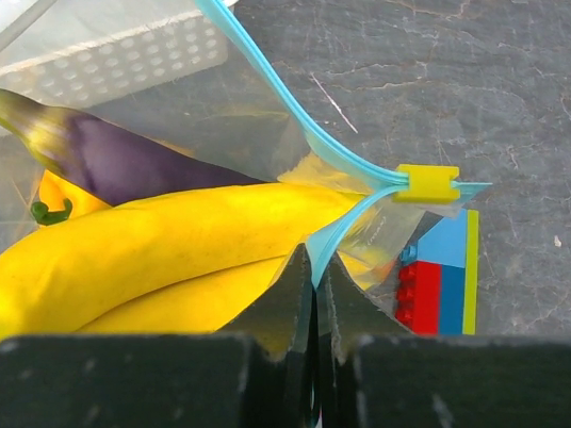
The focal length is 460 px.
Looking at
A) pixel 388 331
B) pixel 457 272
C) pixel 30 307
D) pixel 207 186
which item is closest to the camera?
pixel 388 331

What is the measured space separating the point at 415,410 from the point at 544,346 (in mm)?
11

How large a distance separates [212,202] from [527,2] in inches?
17.66

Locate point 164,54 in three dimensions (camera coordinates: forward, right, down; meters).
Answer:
(0.334, -0.086, -0.115)

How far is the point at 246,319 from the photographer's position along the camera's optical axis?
0.088 metres

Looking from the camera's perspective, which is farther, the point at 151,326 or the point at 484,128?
the point at 484,128

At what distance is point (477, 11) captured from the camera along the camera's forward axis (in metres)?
0.446

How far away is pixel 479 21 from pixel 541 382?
0.494m

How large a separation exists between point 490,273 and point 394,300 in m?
0.088

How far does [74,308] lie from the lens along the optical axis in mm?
152

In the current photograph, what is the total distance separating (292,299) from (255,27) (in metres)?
0.370

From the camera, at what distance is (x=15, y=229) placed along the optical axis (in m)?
0.358

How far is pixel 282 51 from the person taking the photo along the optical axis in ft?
1.345

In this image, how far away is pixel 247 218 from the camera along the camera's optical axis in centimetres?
18.7

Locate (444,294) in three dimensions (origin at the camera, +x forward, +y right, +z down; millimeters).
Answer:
(330, 117, 59)

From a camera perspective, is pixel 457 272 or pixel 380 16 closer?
pixel 457 272

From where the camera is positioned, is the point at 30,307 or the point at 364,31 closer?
the point at 30,307

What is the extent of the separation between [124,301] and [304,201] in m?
0.079

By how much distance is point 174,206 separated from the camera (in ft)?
0.592

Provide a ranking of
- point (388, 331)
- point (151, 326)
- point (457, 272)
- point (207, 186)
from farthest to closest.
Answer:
1. point (457, 272)
2. point (207, 186)
3. point (151, 326)
4. point (388, 331)

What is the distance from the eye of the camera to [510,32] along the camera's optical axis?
0.443m

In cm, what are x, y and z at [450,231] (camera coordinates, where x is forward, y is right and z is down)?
(34.4, 12.6, 1.3)

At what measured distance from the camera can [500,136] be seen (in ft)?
1.338
